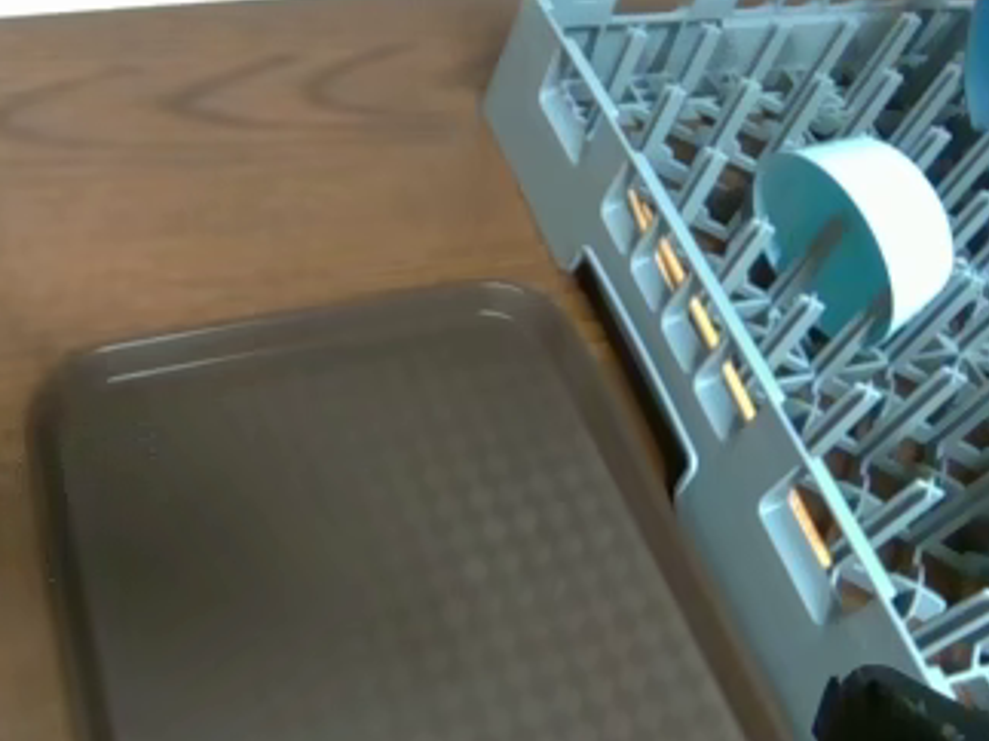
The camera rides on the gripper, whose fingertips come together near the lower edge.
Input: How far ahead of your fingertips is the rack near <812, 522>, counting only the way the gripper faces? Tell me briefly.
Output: Something like 12.7 inches.
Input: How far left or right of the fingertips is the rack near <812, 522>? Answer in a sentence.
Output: I'd say 8.5 inches right.
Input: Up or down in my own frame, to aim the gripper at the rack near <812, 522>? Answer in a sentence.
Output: Move the gripper down.
